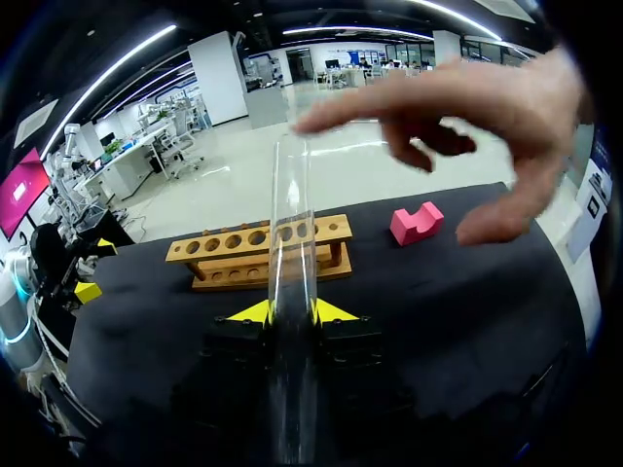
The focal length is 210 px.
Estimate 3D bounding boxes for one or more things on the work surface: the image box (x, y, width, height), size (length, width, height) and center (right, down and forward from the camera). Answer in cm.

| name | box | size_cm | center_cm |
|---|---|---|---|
| pink foam block | [390, 201, 54, 45] | [8.3, 4.0, 3.8] | [16.8, -1.2, 29.7] |

